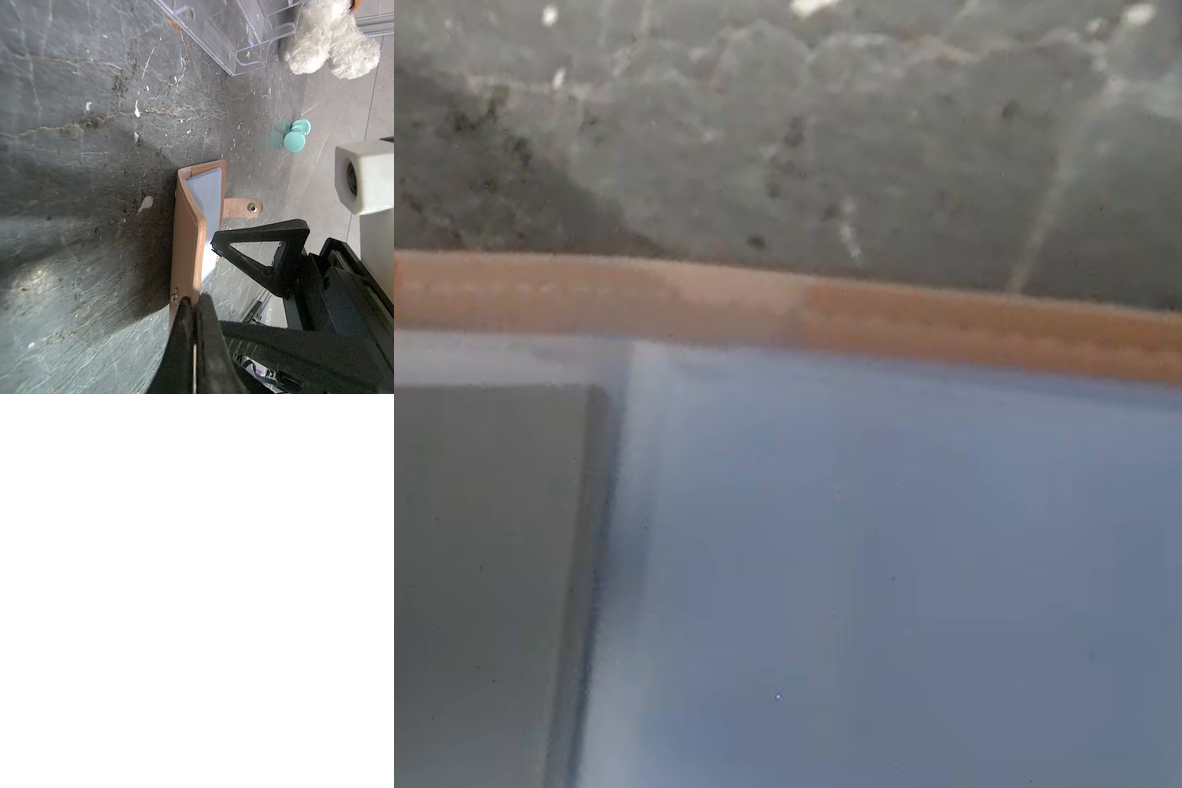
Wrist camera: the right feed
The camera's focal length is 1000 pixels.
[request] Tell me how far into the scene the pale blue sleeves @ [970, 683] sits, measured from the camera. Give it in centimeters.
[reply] The range from the camera to the pale blue sleeves @ [970, 683] is 10.7 cm.
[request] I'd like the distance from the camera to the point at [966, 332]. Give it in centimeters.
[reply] The range from the camera to the point at [966, 332] is 10.8 cm.
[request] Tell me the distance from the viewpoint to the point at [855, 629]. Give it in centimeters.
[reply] The estimated depth of the point at [855, 629] from the camera is 10.6 cm.
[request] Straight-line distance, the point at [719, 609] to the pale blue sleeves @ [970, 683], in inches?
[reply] From the point at [719, 609] to the pale blue sleeves @ [970, 683] it is 0.9 in.
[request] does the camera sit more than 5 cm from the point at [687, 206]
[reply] Yep.
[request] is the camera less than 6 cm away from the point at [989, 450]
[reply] Nope.
